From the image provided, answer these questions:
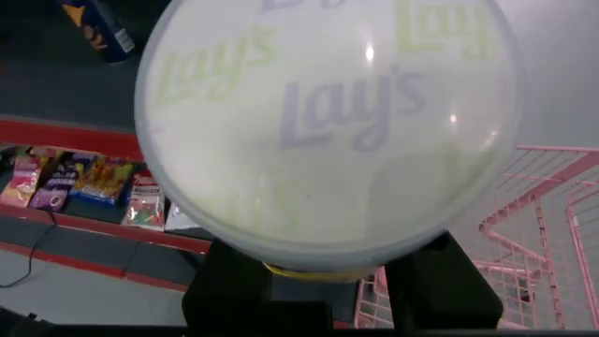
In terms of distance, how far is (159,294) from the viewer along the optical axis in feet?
3.903

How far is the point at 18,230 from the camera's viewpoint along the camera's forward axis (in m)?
1.324

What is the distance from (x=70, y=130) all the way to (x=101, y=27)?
170 millimetres

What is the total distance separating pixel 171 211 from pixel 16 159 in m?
0.557

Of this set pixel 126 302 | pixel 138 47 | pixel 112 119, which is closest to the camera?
pixel 112 119

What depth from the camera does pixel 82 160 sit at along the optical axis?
0.953 metres

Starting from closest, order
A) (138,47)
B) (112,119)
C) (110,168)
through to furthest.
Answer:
1. (112,119)
2. (138,47)
3. (110,168)

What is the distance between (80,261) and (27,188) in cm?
43.9

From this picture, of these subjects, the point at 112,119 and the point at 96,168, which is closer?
the point at 112,119

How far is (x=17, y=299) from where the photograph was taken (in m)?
1.247

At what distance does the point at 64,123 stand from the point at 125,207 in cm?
44.0

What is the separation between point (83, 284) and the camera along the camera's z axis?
48.66 inches

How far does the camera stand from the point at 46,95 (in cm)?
51.7

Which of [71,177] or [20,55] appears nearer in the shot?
[20,55]

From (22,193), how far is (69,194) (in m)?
0.154

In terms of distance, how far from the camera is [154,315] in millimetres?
1157

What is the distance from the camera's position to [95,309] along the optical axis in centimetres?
118.3

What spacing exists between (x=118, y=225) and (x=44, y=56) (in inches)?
17.09

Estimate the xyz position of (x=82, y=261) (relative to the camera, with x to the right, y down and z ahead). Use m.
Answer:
(-0.841, 0.360, 1.225)

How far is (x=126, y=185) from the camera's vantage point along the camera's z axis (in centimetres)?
87.8

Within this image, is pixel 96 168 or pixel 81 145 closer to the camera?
pixel 81 145

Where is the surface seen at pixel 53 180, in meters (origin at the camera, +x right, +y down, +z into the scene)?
(-0.723, 0.032, 0.928)

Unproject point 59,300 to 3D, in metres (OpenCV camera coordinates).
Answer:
(-0.927, 0.507, 1.221)
